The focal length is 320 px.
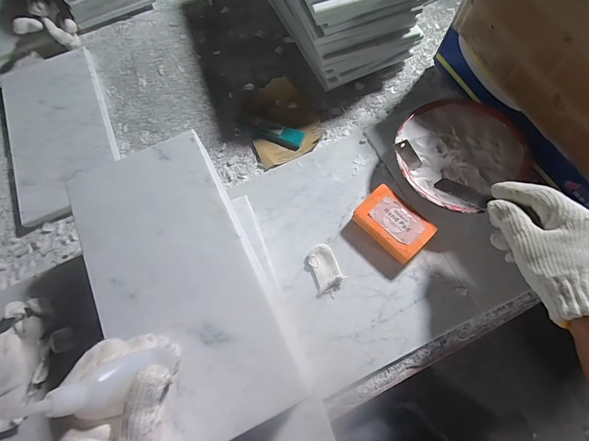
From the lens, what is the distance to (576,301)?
0.270 meters

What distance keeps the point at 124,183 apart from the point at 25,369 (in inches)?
10.62

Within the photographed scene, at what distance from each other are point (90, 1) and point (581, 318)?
84.2cm

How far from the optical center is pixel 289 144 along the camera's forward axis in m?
0.500

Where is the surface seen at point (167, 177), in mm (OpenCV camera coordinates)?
(-139, -47, 354)

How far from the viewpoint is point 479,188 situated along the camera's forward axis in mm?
408

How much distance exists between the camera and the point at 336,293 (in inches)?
16.46

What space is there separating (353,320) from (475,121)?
30.8 cm

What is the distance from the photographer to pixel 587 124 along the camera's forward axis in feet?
1.152

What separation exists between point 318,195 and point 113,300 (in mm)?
284

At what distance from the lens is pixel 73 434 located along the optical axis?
0.199 m

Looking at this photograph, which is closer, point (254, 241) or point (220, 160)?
point (254, 241)

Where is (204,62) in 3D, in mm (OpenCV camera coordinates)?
(-162, -285, 580)

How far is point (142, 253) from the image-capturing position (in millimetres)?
327

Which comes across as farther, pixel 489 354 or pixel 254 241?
pixel 489 354

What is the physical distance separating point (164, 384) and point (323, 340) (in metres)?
0.224

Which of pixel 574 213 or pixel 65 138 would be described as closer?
pixel 574 213

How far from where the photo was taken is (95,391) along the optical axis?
196 mm

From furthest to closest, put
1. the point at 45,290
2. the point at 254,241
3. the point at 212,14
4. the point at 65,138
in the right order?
the point at 212,14 > the point at 65,138 > the point at 45,290 > the point at 254,241

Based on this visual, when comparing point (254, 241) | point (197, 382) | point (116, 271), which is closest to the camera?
point (197, 382)

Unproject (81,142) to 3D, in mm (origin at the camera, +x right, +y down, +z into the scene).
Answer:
(-336, -124, 508)

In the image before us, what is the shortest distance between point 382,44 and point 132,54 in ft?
1.477

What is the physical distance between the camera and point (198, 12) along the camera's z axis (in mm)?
630
